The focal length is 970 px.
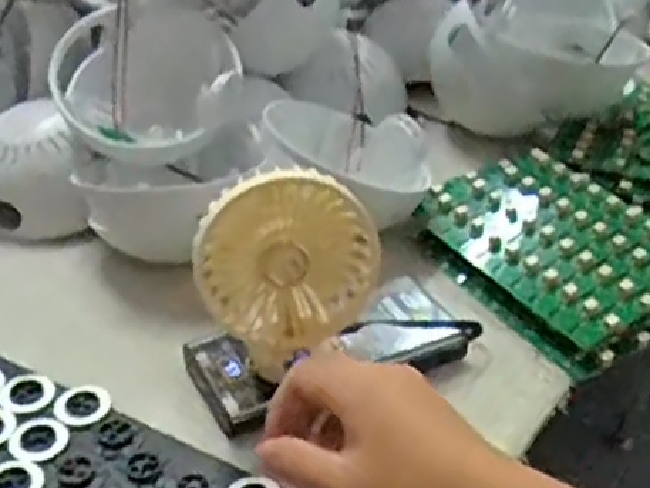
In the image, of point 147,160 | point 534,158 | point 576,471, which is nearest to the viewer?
point 576,471

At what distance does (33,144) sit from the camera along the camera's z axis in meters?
0.644

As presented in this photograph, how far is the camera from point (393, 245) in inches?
25.08

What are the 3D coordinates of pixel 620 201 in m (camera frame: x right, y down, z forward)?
(0.199, -0.029, 0.647)

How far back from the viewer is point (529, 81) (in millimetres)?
717

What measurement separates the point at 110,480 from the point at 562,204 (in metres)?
0.343

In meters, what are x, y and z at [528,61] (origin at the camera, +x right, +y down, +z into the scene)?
(0.151, -0.135, 0.716)

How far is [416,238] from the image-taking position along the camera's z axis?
0.631 meters

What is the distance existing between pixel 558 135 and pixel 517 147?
3.2 cm

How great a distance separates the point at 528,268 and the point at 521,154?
5.21 inches

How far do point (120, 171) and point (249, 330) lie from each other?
20.1 cm

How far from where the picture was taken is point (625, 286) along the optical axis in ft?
1.882

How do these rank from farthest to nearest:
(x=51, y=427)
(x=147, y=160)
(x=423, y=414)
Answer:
(x=147, y=160) → (x=51, y=427) → (x=423, y=414)

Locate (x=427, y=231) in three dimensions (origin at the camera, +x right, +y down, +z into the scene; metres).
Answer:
(0.066, -0.008, 0.627)

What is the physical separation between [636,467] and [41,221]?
400 millimetres

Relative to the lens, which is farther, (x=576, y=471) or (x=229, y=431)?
(x=576, y=471)

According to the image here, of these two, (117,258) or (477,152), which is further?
(477,152)

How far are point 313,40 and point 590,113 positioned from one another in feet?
0.730

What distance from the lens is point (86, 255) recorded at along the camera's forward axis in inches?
23.73

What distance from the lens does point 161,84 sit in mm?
664

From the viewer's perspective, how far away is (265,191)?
457 millimetres

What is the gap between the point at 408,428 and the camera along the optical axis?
38.3cm

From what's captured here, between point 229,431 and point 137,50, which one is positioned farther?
point 137,50
